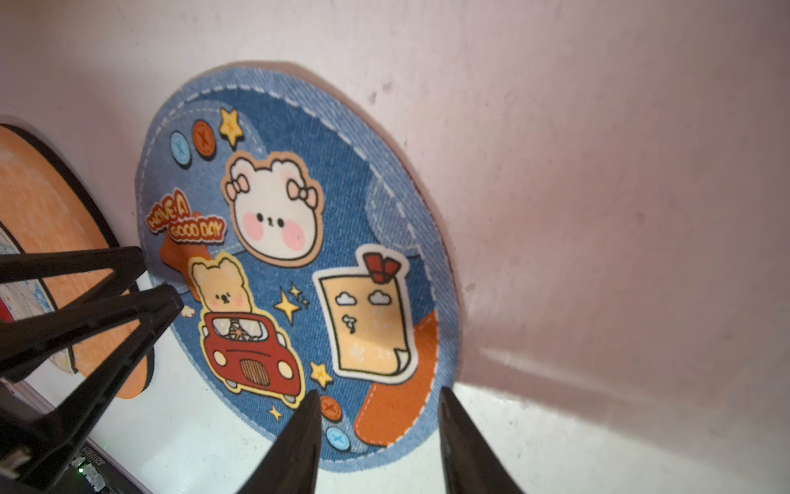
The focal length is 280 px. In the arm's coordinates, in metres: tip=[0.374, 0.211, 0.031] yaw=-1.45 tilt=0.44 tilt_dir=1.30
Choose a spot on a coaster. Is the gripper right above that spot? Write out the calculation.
Coaster: at (289, 234)
Going straight down, the gripper lands at: (405, 366)
Gap right in the image ≈ -0.052 m
Gap up in the image ≈ 0.047 m
Image right, in the arm's axes = (cos(yaw), sin(yaw)) = (cos(-1.45), sin(-1.45)) = (0.121, -0.993)
Image up, in the arm's axes = (-sin(yaw), cos(yaw)) = (0.993, 0.121)
Move = gap right × image right + gap up × image up = -0.052 × (0.121, -0.993) + 0.047 × (0.993, 0.121) = (0.040, 0.057) m
Target = tip + move = (0.374, 0.211) + (0.040, 0.057) = (0.414, 0.268) m
Length of the move = √(0.040² + 0.057²) = 0.070 m
Lined up (within 0.02 m)? 0.070 ≥ 0.02, so no
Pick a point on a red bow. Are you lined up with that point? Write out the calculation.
Red bow: at (382, 268)
Going straight down, the gripper lands at: (405, 366)
Gap right in the image ≈ -0.009 m
Gap up in the image ≈ 0.038 m
Image right, in the arm's axes = (cos(yaw), sin(yaw)) = (cos(-1.45), sin(-1.45)) = (0.121, -0.993)
Image up, in the arm's axes = (-sin(yaw), cos(yaw)) = (0.993, 0.121)
Move = gap right × image right + gap up × image up = -0.009 × (0.121, -0.993) + 0.038 × (0.993, 0.121) = (0.037, 0.014) m
Target = tip + move = (0.374, 0.211) + (0.037, 0.014) = (0.411, 0.225) m
Length of the move = √(0.037² + 0.014²) = 0.040 m
Lined up (within 0.02 m)? 0.040 ≥ 0.02, so no
